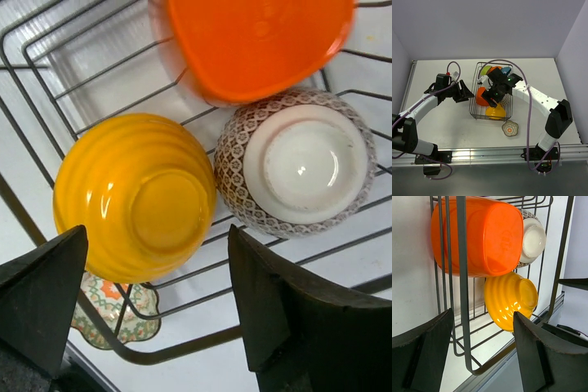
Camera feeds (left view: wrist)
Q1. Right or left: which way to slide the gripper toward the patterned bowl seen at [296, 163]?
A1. right

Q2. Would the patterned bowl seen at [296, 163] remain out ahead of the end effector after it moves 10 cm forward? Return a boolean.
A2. False

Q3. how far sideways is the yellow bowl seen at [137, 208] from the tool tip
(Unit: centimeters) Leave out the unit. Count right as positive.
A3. -1.2

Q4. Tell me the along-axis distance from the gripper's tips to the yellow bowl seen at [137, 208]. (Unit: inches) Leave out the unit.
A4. 1.3

